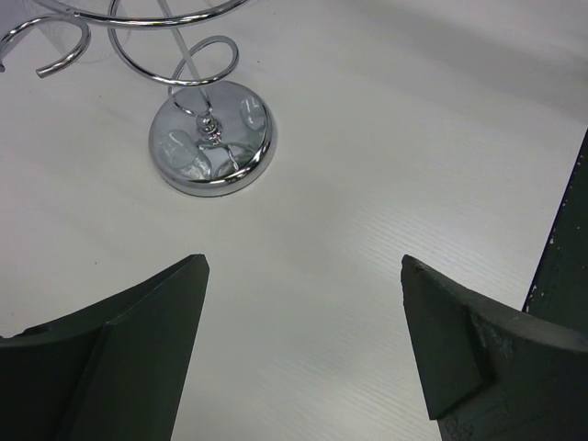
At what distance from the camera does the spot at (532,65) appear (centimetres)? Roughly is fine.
Approximately 44 cm.
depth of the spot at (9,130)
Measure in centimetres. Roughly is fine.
Approximately 44 cm.
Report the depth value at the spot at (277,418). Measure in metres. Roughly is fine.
Approximately 0.32 m.
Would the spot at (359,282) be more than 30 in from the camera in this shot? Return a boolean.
False
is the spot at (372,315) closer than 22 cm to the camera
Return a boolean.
False
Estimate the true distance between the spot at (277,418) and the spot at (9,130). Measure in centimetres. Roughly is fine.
Approximately 46 cm.
